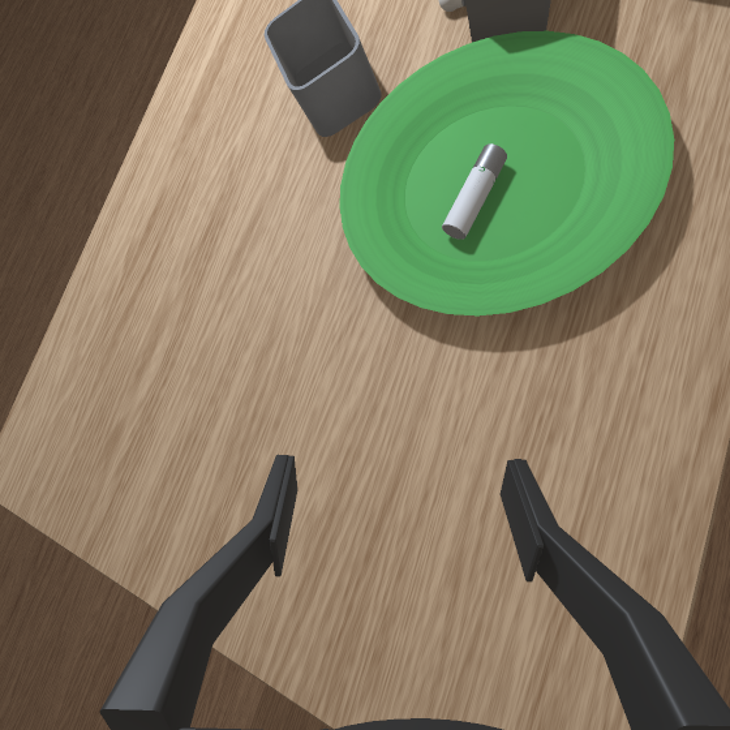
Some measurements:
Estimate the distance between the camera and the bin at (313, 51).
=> 41.9 centimetres
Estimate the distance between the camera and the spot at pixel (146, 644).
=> 10.0 centimetres
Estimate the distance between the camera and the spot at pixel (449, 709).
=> 26.1 centimetres
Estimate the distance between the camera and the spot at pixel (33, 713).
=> 134.2 centimetres
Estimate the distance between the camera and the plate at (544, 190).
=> 31.4 centimetres
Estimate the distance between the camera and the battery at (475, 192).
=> 31.3 centimetres
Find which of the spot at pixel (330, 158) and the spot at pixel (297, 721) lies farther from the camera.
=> the spot at pixel (297, 721)
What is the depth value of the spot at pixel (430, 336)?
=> 32.1 centimetres
